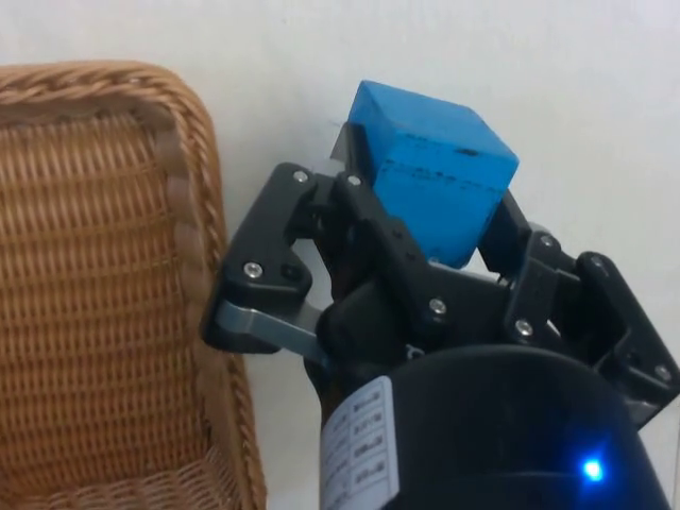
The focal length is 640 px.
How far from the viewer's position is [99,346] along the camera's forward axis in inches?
14.92

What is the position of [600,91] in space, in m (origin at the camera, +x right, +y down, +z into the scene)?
(0.155, -0.104, 0.389)

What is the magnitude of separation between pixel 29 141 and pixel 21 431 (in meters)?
0.18

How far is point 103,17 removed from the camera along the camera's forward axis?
1.046 feet

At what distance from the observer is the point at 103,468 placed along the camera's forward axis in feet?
1.38

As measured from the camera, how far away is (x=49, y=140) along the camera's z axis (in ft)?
1.06

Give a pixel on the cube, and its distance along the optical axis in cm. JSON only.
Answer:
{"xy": [429, 169], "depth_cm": 20.8}

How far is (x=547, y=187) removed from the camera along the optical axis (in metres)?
0.41

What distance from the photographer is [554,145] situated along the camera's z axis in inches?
15.70

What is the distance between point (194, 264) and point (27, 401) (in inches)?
5.86

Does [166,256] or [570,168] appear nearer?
[166,256]

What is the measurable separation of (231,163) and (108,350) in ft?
0.43

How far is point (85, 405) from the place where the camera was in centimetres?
39.5

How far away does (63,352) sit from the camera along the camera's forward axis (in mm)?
375

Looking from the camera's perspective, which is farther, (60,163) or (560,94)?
(560,94)

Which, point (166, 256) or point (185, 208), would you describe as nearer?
point (185, 208)

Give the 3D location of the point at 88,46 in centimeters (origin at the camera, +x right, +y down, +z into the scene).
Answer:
(-12.6, -10.9, 32.3)

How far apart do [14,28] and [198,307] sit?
6.51 inches
